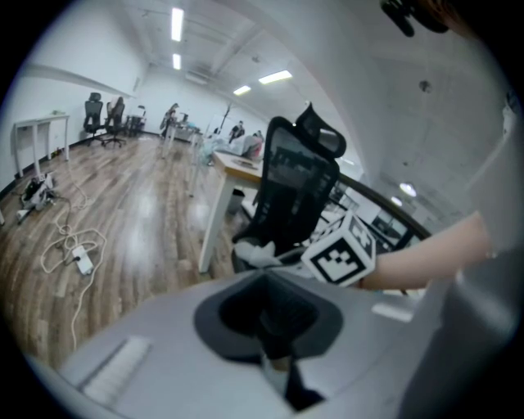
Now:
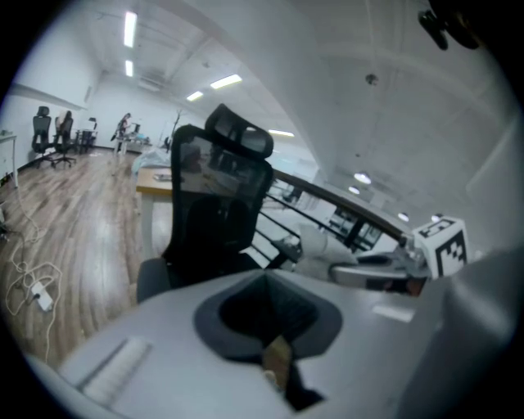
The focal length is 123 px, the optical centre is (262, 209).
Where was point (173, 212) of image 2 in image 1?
[258, 197]
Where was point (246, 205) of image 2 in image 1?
[314, 200]
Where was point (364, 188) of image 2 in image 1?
[407, 201]
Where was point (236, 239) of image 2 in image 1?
[298, 230]
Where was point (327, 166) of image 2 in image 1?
[372, 171]
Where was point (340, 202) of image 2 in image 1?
[394, 211]
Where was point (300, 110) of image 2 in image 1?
[352, 111]
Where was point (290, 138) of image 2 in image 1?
hidden
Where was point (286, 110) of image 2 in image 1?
[339, 110]
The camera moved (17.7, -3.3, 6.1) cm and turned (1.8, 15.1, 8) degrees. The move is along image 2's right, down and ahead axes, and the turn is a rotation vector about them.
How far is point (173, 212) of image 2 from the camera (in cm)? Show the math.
In image 1: (258, 197)
Lens distortion: too large to triangulate
Depth by eye ≈ 38.0 cm
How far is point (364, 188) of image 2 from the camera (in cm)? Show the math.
In image 1: (407, 201)
Lens distortion: too large to triangulate
Depth by eye ≈ 475.9 cm
